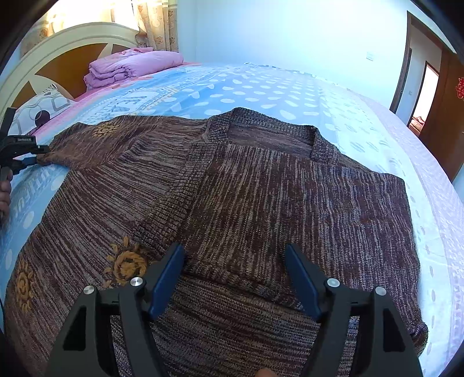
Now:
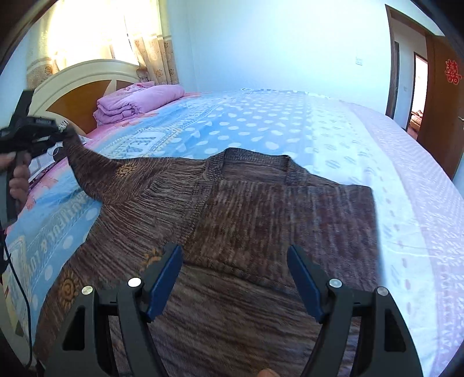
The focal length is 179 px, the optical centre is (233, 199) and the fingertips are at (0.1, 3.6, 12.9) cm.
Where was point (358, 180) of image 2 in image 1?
[384, 170]
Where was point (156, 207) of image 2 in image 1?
[135, 174]
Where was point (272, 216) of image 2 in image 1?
[304, 201]
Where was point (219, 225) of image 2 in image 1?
[227, 209]
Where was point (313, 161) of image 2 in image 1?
[337, 139]
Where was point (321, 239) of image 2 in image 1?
[365, 238]
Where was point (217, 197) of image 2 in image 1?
[223, 166]
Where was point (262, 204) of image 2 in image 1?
[288, 183]
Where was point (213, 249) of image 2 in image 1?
[218, 249]
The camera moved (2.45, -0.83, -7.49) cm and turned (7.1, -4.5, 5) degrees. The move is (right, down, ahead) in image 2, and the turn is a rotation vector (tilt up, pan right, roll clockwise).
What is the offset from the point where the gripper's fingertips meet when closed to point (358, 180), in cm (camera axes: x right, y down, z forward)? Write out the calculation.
In image 1: (384, 170)
Lens distortion: too large to triangulate
Estimated depth ≈ 26.4 cm
Right of the camera ≈ 22.3 cm
Down from the camera ≈ -3.3 cm
From the fingertips = (right, down, depth) − fingertips = (22.3, -3.3, 26.4) − (0.1, 3.6, 12.9) = (22.2, -6.9, 13.5) cm
Is that point where the fingertips would close? no
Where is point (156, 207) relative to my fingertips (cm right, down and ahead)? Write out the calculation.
In image 1: (135, 174)
Lens distortion: too large to triangulate
Estimated depth ≈ 25.5 cm
Right of the camera ≈ -11.9 cm
Down from the camera ≈ 1.2 cm
From the fingertips = (right, down, depth) − fingertips = (-11.9, 1.2, 25.5) − (0.1, 3.6, 12.9) = (-12.0, -2.4, 12.6) cm
Is that point where the fingertips would close? no
